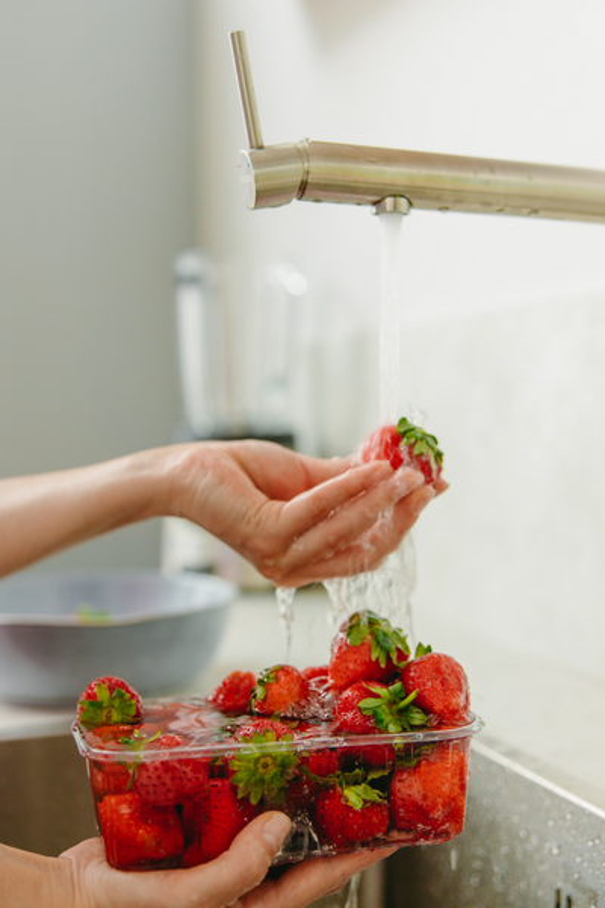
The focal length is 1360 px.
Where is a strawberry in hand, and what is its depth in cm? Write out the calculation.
Pixel: (404, 448)
Endpoints: (366, 438), (442, 460)
Span in pixels = √((442 - 366)² + (460 - 438)²) = 79 px
Actual span ≈ 4.0 cm
Depth = focal length · actual span / span in pixels = 1360 · 4.0 / 79 = 68.9 cm
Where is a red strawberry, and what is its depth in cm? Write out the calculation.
Pixel: (431, 792)
Endpoints: (406, 828), (462, 749)
Span in pixels = √((462 - 406)² + (828 - 749)²) = 97 px
Actual span ≈ 4.2 cm
Depth = focal length · actual span / span in pixels = 1360 · 4.2 / 97 = 58.9 cm
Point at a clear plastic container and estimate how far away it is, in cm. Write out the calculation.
Pixel: (245, 780)
Endpoints: (91, 783), (466, 786)
Span in pixels = √((466 - 91)² + (786 - 783)²) = 375 px
Actual span ≈ 16.3 cm
Depth = focal length · actual span / span in pixels = 1360 · 16.3 / 375 = 59.1 cm
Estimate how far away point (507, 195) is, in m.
0.616
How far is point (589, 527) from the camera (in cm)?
92.1
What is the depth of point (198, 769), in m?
0.584
